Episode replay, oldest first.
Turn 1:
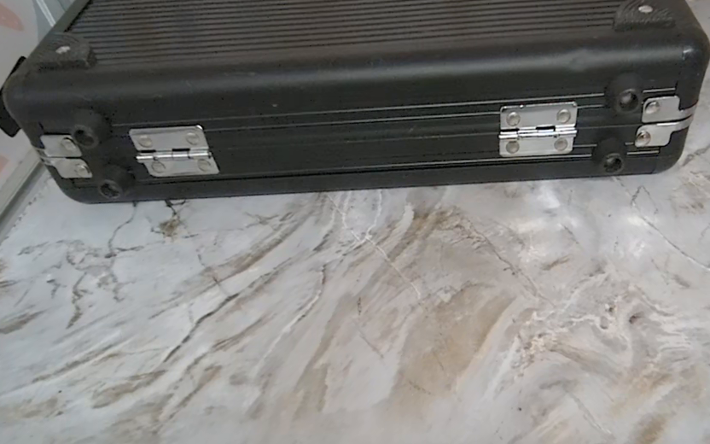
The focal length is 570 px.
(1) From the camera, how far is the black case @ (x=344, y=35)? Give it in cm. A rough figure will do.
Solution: Approx. 27 centimeters
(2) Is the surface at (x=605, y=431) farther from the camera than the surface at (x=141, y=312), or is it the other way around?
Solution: The surface at (x=141, y=312)
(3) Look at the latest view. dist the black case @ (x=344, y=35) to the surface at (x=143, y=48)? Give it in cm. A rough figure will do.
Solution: Approx. 9 centimeters
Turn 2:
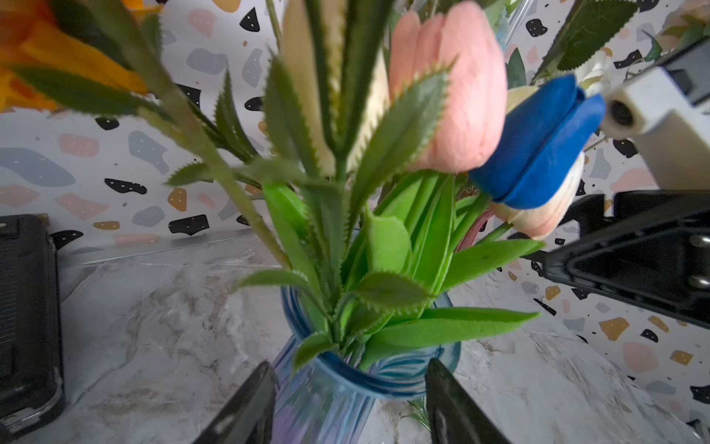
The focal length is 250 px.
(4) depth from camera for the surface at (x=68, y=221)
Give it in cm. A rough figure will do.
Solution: Approx. 30 centimeters
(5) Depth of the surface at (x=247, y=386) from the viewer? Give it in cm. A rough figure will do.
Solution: Approx. 8 centimeters
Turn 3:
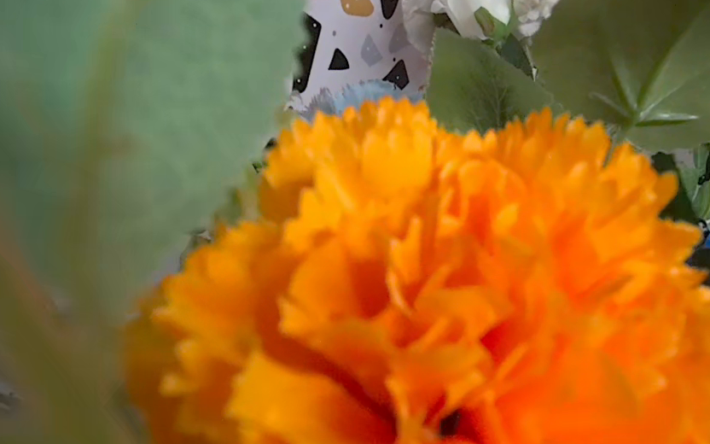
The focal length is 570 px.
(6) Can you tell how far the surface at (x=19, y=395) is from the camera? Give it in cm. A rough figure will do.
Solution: Approx. 6 centimeters
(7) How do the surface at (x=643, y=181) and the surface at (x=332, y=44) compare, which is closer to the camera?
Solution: The surface at (x=643, y=181)
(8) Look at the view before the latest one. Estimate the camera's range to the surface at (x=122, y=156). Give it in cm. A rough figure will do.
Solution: Approx. 30 centimeters
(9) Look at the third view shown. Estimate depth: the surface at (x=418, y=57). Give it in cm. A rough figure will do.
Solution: Approx. 57 centimeters
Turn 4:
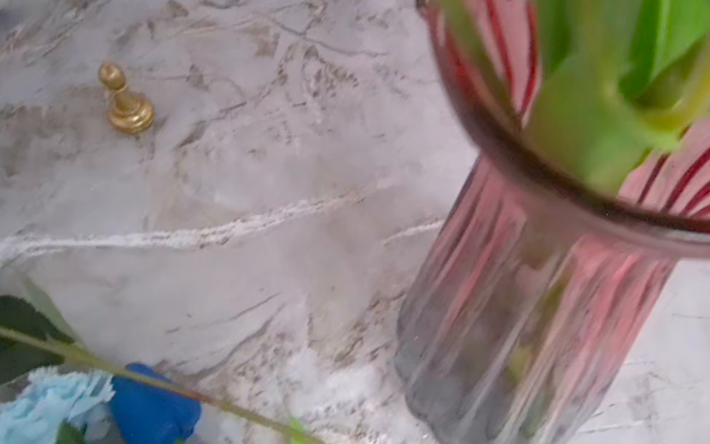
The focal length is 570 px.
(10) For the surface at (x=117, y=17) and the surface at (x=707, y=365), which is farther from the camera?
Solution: The surface at (x=117, y=17)
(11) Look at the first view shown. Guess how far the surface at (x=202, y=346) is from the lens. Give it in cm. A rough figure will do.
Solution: Approx. 24 centimeters
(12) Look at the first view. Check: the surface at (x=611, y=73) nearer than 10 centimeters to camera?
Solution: No
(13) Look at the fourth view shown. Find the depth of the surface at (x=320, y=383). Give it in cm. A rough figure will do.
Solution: Approx. 30 centimeters
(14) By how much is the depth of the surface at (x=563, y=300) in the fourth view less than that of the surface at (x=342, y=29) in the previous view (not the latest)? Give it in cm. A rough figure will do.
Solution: 36 centimeters
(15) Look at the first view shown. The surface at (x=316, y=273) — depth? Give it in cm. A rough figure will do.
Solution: Approx. 26 centimeters
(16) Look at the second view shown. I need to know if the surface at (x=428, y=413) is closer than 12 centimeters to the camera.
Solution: Yes
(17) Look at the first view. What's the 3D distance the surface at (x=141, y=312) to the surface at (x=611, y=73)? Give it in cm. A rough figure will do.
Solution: Approx. 22 centimeters
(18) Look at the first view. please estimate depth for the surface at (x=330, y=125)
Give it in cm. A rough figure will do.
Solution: Approx. 26 centimeters
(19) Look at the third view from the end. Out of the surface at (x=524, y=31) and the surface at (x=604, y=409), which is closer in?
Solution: The surface at (x=604, y=409)
